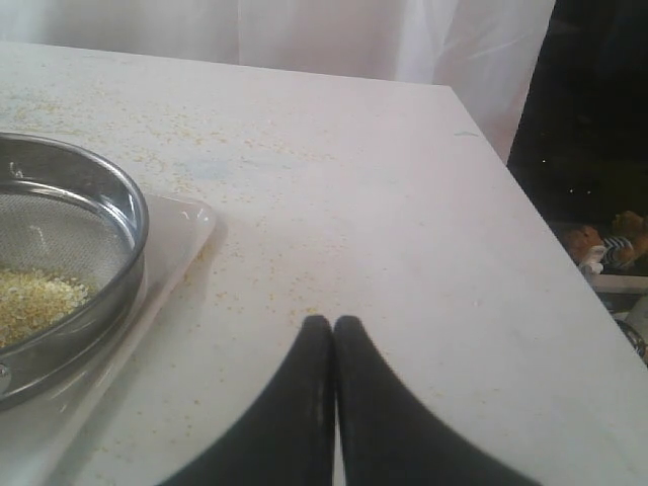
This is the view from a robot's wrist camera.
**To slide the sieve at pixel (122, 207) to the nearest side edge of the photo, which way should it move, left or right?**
Left.

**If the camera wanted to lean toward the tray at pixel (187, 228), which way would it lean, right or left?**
Left.

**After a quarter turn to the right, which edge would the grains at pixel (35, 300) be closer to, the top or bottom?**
Top.

